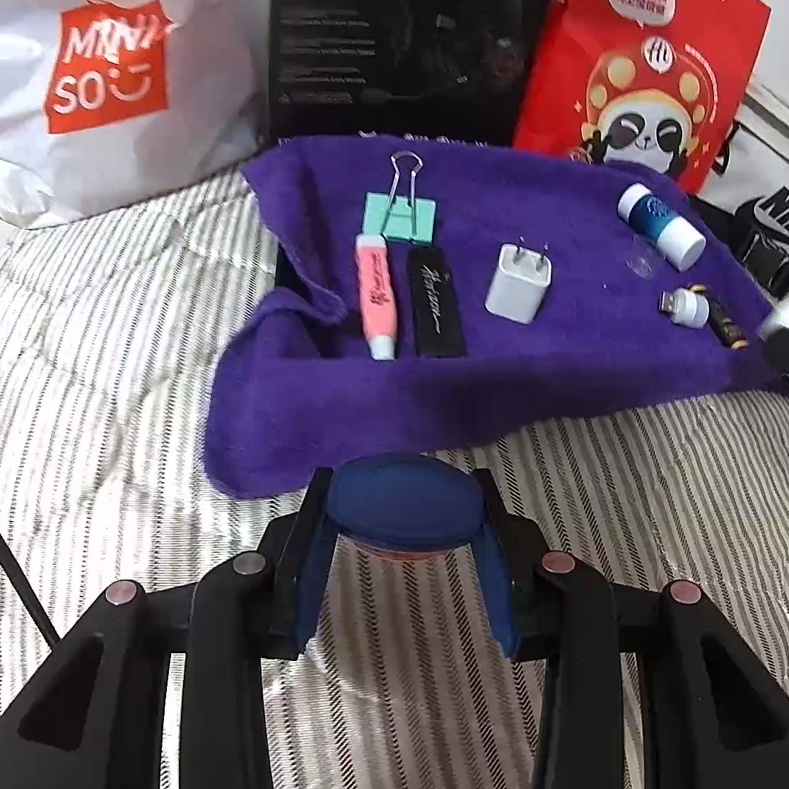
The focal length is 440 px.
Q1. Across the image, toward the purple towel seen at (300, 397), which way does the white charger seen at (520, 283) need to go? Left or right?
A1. Left

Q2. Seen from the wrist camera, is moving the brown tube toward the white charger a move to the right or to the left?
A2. Left

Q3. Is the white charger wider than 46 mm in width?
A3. No

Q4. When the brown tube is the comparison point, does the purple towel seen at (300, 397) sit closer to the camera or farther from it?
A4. Closer

